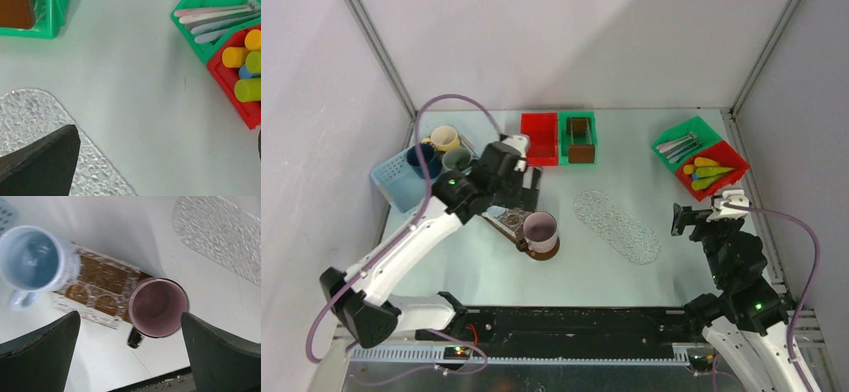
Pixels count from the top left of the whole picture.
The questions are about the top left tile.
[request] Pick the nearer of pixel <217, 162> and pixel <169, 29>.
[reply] Pixel <217, 162>.
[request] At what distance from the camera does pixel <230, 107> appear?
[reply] 43.6 centimetres.
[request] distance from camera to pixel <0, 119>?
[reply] 45.6 centimetres.
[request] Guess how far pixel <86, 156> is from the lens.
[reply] 41.1 centimetres.
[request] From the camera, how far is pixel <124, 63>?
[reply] 49.8 centimetres.
